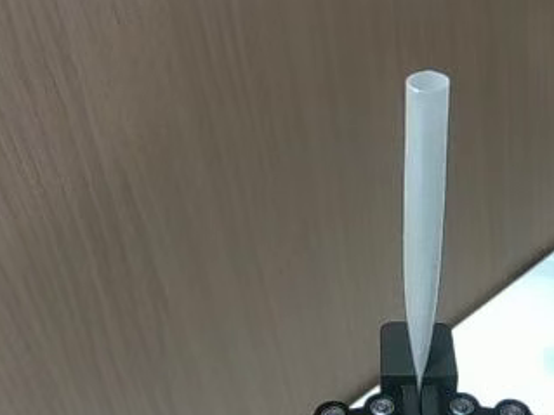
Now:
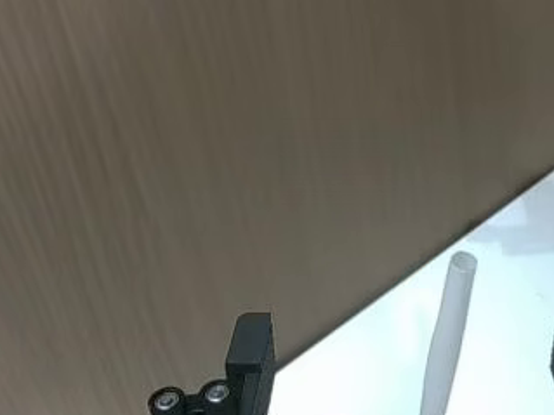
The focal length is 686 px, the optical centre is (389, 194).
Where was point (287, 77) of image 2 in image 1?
[315, 160]
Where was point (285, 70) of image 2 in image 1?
[314, 153]
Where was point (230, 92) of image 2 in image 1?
[257, 180]
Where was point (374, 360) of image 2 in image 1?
out of view
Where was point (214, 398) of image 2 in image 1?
on the gripper
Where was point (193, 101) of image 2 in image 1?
[219, 191]
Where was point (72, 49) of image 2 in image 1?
[98, 149]
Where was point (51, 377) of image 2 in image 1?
out of view
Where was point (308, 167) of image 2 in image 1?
[333, 247]
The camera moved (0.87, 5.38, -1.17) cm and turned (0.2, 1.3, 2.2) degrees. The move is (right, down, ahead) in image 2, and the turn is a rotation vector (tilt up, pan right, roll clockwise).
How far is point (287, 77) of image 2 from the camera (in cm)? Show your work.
Same point in image 1: (315, 160)
Lens distortion: small
Without the rotation = (315, 160) rotated by (-0.2, -1.3, -2.2) degrees = (298, 165)
Shift in y = 165 - 77 = 88 px
Pixels from centre = 165 - 194 = -29 px
Depth = (focal length * move down - pixels from centre * move ahead) / shift = (686 * 5.38 - (-29) * (-1.17)) / 88 = (3690.68 - 33.93) / 88 = 3656.75 / 88 = 41.6 cm
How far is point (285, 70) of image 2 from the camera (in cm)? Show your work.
Same point in image 1: (314, 153)
Lens distortion: small
Without the rotation = (314, 153) rotated by (-0.2, -1.3, -2.2) degrees = (297, 159)
Shift in y = 159 - 70 = 89 px
Pixels from centre = 159 - 194 = -35 px
Depth = (focal length * move down - pixels from centre * move ahead) / shift = (686 * 5.38 - (-35) * (-1.17)) / 89 = (3690.68 - 40.95) / 89 = 3649.73 / 89 = 41.0 cm
